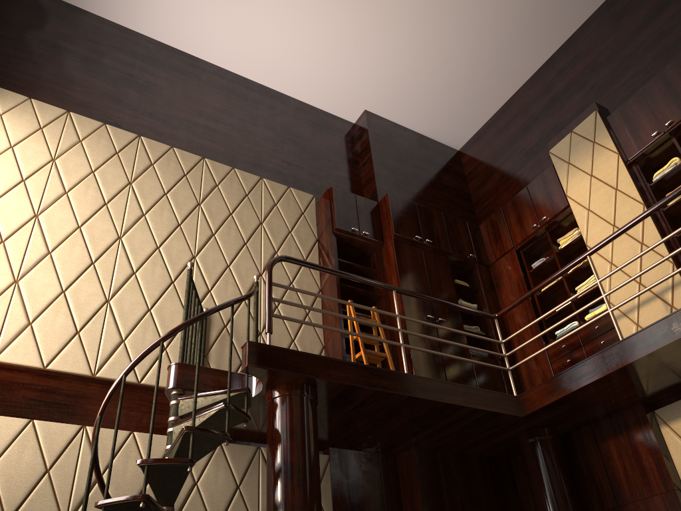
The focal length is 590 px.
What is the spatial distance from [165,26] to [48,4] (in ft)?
3.60

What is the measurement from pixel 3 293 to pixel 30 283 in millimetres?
182

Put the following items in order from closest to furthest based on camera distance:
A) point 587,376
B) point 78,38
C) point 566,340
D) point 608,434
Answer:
point 587,376 → point 608,434 → point 566,340 → point 78,38

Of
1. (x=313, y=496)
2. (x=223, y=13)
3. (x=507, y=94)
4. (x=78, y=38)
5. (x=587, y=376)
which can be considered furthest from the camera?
(x=507, y=94)

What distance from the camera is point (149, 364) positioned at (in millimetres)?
4180

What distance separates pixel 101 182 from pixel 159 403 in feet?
6.21

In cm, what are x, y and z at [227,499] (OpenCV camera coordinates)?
(-76, 163, 394)

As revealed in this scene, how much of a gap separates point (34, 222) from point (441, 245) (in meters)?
3.68

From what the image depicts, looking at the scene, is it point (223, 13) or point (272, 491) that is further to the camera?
point (223, 13)

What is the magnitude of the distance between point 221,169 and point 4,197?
192 cm

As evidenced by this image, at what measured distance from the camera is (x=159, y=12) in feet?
19.7

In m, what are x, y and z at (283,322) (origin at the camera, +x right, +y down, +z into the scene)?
(-0.48, 0.57, 5.01)

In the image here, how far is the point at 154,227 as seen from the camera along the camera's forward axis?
4854mm

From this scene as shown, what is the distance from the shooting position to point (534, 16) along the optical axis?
6.33m

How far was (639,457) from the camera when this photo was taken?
418cm

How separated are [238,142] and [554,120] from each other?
11.2ft

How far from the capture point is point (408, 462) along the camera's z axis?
4697mm

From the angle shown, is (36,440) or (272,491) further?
(36,440)

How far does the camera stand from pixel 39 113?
4.88m

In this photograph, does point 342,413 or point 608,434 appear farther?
point 608,434

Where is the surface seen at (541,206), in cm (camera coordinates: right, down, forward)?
(199, -48, 583)

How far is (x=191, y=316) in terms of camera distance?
4.14 meters

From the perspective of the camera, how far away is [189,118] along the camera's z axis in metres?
5.84
